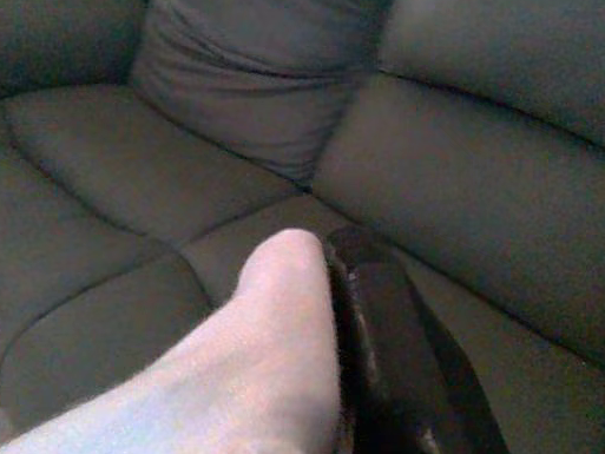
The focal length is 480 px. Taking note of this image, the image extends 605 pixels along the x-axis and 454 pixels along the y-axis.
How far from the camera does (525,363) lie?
0.571 meters

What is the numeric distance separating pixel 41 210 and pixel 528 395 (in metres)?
0.635

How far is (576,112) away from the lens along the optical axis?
0.609m

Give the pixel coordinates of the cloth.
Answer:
(248, 403)

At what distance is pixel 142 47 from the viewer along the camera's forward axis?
3.045 feet

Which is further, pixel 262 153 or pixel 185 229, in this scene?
pixel 262 153

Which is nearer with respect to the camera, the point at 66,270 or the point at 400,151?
the point at 66,270

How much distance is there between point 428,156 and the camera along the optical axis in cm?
66.6

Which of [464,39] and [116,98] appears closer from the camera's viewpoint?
[464,39]

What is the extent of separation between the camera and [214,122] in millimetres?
802

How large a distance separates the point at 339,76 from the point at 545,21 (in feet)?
1.001

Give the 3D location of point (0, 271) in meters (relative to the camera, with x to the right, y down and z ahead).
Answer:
(-0.340, 0.051, 0.523)

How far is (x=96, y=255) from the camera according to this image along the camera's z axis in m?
0.568

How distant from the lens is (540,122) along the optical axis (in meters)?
0.641

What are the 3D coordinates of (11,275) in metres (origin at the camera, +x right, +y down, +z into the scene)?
(-0.326, 0.054, 0.520)

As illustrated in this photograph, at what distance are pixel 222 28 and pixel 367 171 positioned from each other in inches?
13.85

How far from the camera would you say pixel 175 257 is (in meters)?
0.600

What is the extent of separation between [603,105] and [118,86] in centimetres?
80.9
